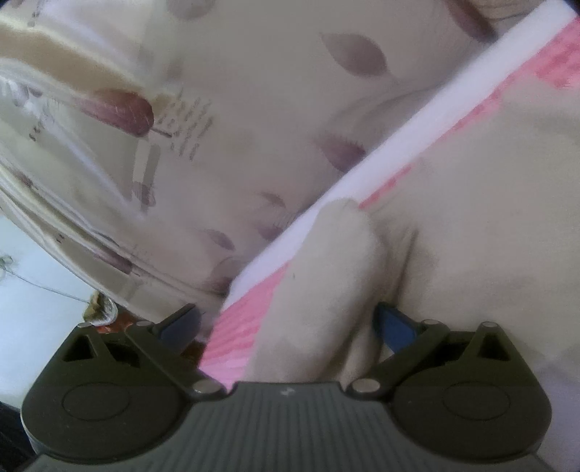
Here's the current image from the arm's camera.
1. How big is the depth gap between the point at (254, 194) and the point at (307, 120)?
roughly 9.3cm
